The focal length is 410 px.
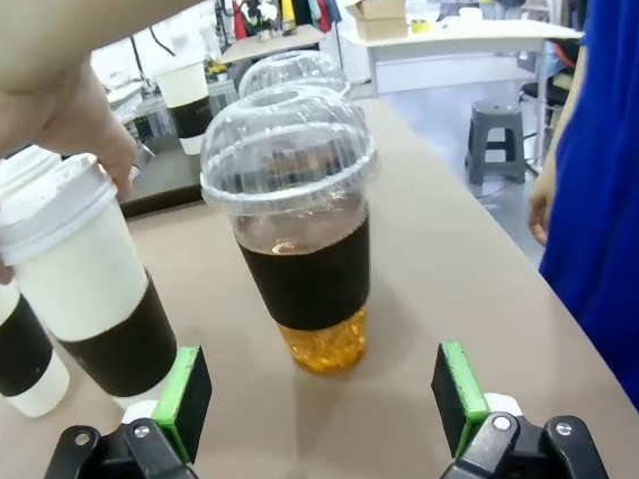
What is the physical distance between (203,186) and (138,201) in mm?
364

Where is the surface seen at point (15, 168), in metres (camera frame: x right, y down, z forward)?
(-0.261, -0.061, 0.278)

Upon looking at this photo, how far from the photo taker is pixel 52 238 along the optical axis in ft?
0.53

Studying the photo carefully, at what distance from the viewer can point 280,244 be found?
0.19 m

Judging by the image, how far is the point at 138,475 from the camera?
0.09 metres

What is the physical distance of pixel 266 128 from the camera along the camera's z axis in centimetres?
17.3

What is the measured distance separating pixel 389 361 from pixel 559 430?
189mm

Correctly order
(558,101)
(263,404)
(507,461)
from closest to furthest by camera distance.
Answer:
(507,461)
(263,404)
(558,101)

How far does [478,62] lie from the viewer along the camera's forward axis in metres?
4.14

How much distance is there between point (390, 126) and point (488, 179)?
180.7 cm

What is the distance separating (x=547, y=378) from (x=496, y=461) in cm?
19.0

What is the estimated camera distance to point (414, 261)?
1.148ft

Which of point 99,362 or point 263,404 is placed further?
point 263,404

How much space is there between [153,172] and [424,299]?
52.3 centimetres

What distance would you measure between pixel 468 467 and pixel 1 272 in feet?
0.70

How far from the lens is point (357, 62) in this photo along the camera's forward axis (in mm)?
4086

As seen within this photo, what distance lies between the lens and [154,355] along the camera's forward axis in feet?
0.77

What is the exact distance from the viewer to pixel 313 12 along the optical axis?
3576 mm

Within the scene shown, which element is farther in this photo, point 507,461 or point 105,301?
point 105,301

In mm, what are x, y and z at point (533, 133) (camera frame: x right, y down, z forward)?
(1466, -730, 2471)

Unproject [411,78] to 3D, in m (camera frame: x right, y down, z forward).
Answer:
(0.987, -1.748, 4.113)

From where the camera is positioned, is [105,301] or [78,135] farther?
[105,301]

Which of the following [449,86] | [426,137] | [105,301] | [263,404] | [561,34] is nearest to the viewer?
[105,301]
